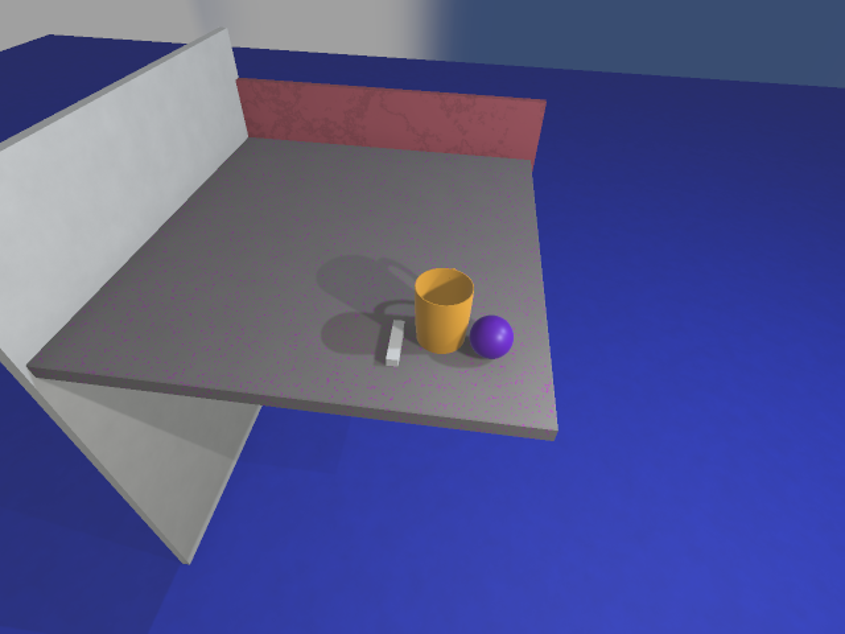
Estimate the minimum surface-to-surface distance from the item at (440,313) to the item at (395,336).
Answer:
2 centimetres
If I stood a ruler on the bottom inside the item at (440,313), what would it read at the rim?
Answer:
10 centimetres
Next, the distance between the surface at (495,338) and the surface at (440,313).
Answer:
9 centimetres
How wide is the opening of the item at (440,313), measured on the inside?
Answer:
8 centimetres
